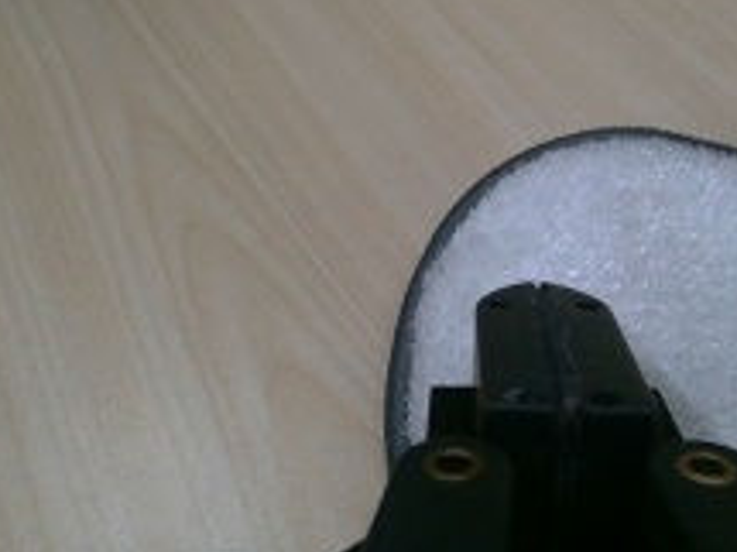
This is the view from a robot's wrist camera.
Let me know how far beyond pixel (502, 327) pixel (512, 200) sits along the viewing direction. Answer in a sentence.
The additional distance from the camera to pixel (512, 200), beyond pixel (502, 327), is 6.5 centimetres.
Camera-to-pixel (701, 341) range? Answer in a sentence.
The distance from the camera to pixel (701, 341) is 13.1 centimetres.
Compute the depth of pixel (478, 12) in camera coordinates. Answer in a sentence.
The range from the camera to pixel (478, 12) is 18.7 centimetres.
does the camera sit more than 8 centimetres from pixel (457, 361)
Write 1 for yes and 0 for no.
1
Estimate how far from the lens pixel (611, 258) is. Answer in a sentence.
The estimated depth of pixel (611, 258) from the camera is 14.4 centimetres.
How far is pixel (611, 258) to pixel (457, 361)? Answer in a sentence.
The estimated distance from pixel (457, 361) to pixel (611, 258) is 3.9 centimetres.
